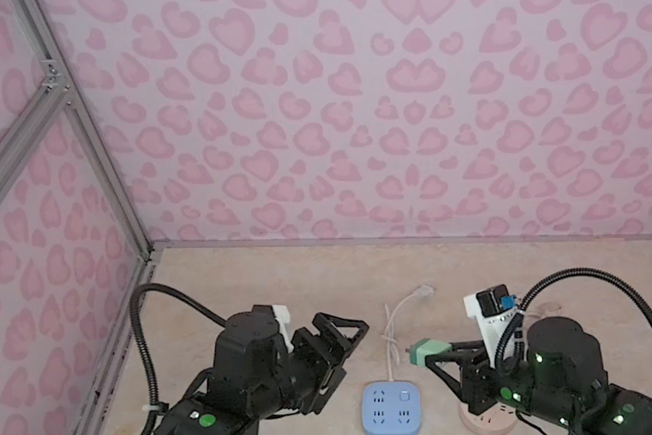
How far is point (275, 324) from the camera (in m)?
0.60
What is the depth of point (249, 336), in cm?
57.7
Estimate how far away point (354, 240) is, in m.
1.27
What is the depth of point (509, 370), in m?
0.64
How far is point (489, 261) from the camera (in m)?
1.21
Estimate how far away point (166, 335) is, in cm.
108.9
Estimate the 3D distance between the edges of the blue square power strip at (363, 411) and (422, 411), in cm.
10.0
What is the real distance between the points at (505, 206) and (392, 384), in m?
0.47
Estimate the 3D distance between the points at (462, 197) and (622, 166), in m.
0.32
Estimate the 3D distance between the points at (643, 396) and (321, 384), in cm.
35.8
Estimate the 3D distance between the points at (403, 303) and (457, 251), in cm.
21.5
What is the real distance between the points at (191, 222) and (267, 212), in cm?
17.2
